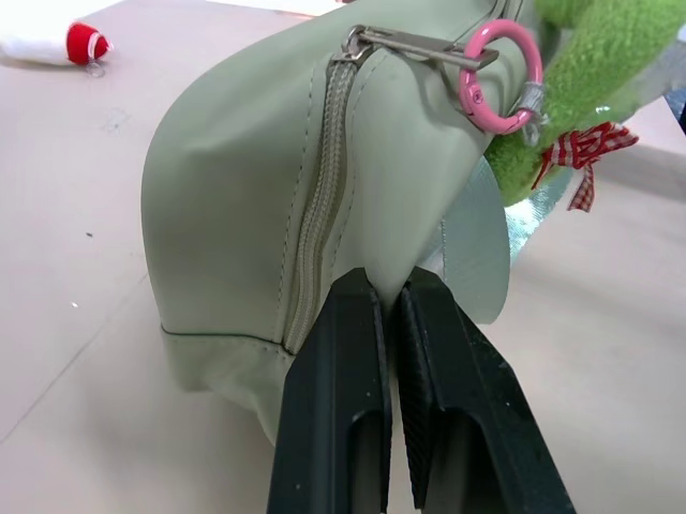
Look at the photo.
What's the depth of the surface at <639, 100> in this frame (mm)? -> Its depth is about 99 millimetres.
Out of the surface at <596, 389> and the surface at <241, 76>, which one is the farther away? -> That would be the surface at <596, 389>.
Does the surface at <39, 405> lie farther from the camera than the surface at <76, 39>? Write 1 for yes and 0 for no. -> 0
